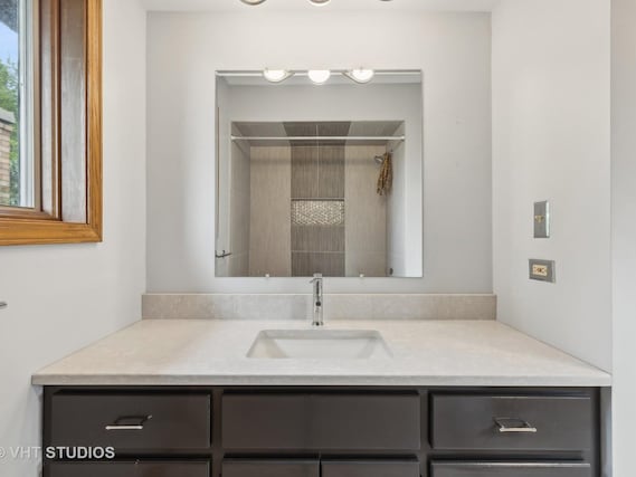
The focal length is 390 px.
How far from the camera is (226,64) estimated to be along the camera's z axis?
1753 mm

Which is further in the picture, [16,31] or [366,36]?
[366,36]

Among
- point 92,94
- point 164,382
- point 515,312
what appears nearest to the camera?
point 164,382

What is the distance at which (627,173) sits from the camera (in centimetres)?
105

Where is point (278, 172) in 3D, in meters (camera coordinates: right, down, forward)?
(-0.18, -0.30, 1.74)

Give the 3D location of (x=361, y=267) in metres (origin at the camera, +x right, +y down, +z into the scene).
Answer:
(0.20, 0.13, 1.77)

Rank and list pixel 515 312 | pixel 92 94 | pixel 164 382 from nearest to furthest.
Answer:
pixel 164 382 → pixel 92 94 → pixel 515 312

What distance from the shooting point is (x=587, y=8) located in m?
1.14

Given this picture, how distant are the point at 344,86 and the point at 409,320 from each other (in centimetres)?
109

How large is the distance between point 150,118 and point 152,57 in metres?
0.28

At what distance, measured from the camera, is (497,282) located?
1.72m

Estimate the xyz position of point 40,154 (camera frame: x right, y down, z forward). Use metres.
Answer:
(-0.93, -0.28, 1.28)

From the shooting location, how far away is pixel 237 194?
175cm

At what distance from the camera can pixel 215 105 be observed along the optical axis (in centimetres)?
176

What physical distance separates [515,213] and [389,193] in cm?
52

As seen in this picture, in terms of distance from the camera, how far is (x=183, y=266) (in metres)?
1.76

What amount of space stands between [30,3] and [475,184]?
182cm

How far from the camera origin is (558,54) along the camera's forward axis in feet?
4.18

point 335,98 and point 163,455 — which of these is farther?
point 335,98

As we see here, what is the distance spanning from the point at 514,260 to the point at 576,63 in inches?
29.0

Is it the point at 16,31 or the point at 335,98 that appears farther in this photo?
the point at 335,98

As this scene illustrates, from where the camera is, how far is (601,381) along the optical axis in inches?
40.8

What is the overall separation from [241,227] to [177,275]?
1.21 feet
